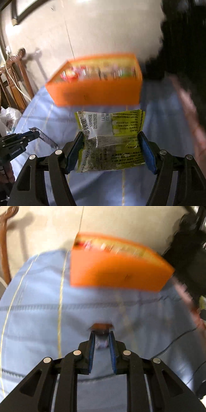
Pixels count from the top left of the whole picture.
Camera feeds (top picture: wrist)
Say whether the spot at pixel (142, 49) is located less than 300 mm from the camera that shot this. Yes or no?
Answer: no
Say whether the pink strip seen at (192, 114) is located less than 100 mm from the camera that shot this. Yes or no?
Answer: no
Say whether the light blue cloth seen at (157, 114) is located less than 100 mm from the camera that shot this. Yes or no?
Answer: no
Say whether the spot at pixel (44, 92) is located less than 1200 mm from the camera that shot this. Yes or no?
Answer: yes
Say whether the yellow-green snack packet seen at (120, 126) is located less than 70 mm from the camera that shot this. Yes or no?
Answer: no
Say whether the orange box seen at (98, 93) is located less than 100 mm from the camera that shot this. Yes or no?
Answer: no
